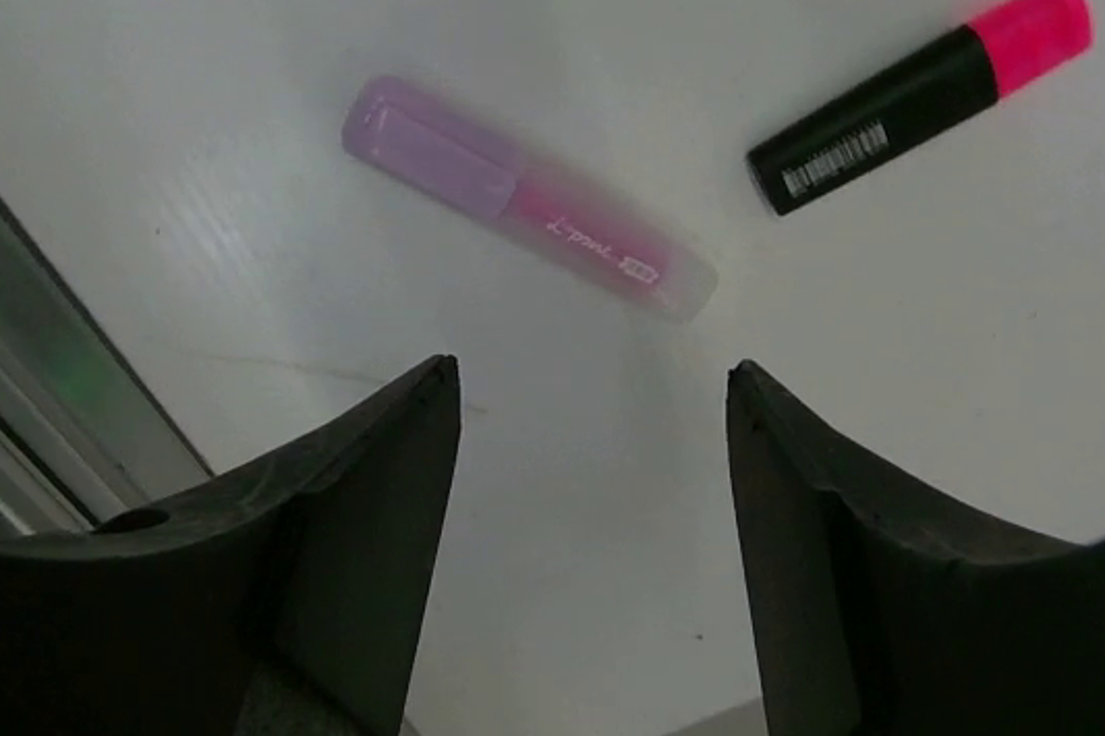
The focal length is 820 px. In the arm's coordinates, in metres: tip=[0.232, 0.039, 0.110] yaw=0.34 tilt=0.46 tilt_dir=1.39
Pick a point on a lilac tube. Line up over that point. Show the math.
Lilac tube: at (525, 197)
Spot straight below the gripper: (523, 190)
Offset right in the picture: about 0.001 m
Offset up in the picture: about -0.003 m
Picture right, in the arm's axes = (cos(yaw), sin(yaw)) = (cos(0.34), sin(0.34)) = (0.943, 0.333)
Picture up, in the arm's axes = (-sin(yaw), cos(yaw)) = (-0.333, 0.943)
Move = offset right * picture right + offset up * picture up = 0.001 * (0.943, 0.333) + (-0.003) * (-0.333, 0.943) = (0.002, -0.002) m
Target = tip + move = (0.232, 0.039) + (0.002, -0.002) = (0.234, 0.037) m
Distance to move = sqrt(0.002^2 + (-0.002)^2) = 0.003 m
Lined up to begin with (within 0.02 m)? 0.003 < 0.02, so yes
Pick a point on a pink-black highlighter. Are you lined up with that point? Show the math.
Pink-black highlighter: at (919, 96)
Spot straight below the gripper: (523, 190)
Offset right in the picture: about 0.115 m
Offset up in the picture: about 0.022 m
Picture right, in the arm's axes = (cos(yaw), sin(yaw)) = (cos(0.34), sin(0.34)) = (0.943, 0.333)
Picture up, in the arm's axes = (-sin(yaw), cos(yaw)) = (-0.333, 0.943)
Move = offset right * picture right + offset up * picture up = 0.115 * (0.943, 0.333) + 0.022 * (-0.333, 0.943) = (0.101, 0.059) m
Target = tip + move = (0.232, 0.039) + (0.101, 0.059) = (0.333, 0.098) m
Distance to move = sqrt(0.101^2 + 0.059^2) = 0.117 m
Lined up (within 0.02 m)? 0.117 >= 0.02, so no
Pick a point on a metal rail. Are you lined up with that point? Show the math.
Metal rail: at (23, 378)
Spot straight below the gripper: (523, 190)
Offset right in the picture: about -0.146 m
Offset up in the picture: about -0.049 m
Picture right, in the arm's axes = (cos(yaw), sin(yaw)) = (cos(0.34), sin(0.34)) = (0.943, 0.333)
Picture up, in the arm's axes = (-sin(yaw), cos(yaw)) = (-0.333, 0.943)
Move = offset right * picture right + offset up * picture up = -0.146 * (0.943, 0.333) + (-0.049) * (-0.333, 0.943) = (-0.121, -0.095) m
Target = tip + move = (0.232, 0.039) + (-0.121, -0.095) = (0.111, -0.056) m
Distance to move = sqrt((-0.121)^2 + (-0.095)^2) = 0.154 m
Lined up (within 0.02 m)? 0.154 >= 0.02, so no
